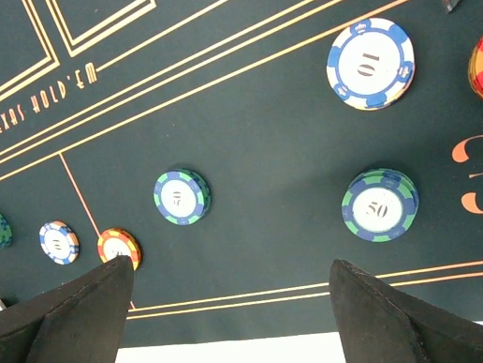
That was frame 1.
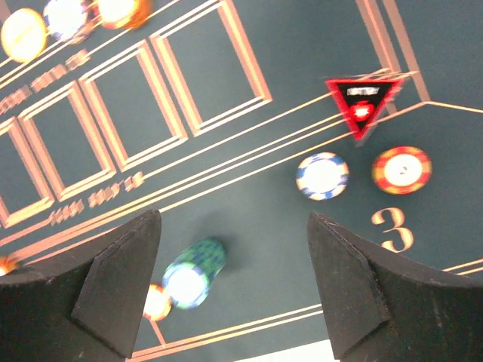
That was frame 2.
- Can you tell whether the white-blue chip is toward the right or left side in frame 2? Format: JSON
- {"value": "right"}
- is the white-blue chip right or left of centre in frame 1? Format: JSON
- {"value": "right"}
